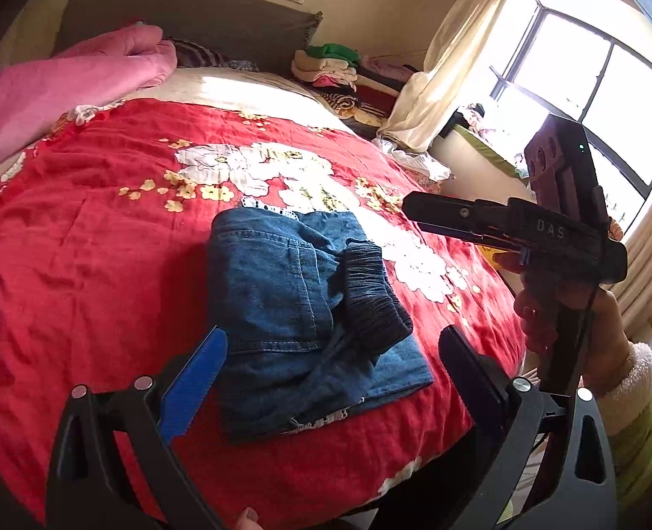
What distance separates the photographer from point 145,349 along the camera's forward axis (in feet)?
0.505

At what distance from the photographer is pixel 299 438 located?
16.2 centimetres

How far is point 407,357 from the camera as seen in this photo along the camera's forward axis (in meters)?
0.231

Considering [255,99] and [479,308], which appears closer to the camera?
[479,308]

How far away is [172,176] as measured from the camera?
287 mm

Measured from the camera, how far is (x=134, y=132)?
0.337m

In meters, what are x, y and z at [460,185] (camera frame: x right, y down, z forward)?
(0.960, -0.564, 1.656)

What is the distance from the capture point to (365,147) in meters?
0.692

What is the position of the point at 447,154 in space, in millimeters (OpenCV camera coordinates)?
(927, -839, 1732)

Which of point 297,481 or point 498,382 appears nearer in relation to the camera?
point 498,382

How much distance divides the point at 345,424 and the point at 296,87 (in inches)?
64.43

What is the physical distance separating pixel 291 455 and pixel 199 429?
0.067 meters

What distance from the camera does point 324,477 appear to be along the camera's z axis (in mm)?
150

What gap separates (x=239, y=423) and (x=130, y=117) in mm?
582

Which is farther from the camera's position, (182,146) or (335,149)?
(335,149)

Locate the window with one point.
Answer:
(588, 82)

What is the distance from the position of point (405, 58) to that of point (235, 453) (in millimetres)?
2551

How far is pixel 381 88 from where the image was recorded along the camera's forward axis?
156.7 cm
